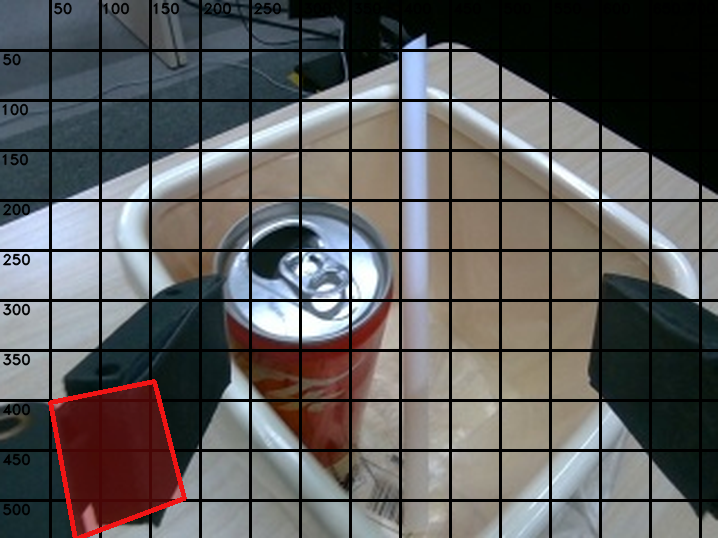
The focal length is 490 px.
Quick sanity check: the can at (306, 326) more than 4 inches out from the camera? Yes
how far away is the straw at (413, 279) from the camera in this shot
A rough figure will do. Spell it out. Nine inches
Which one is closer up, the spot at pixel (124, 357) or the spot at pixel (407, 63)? The spot at pixel (124, 357)
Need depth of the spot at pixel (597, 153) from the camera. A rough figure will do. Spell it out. Seventeen inches
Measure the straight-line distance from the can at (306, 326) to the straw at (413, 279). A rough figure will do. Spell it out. Four inches
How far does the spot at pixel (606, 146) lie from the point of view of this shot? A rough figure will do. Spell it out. Eighteen inches
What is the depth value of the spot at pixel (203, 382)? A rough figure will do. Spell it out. Three inches
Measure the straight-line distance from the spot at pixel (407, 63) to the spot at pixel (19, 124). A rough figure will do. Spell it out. Sixty-one inches
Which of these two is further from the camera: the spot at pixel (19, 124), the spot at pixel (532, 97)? The spot at pixel (19, 124)
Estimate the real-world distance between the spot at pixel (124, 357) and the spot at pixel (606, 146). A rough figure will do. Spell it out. Nineteen inches
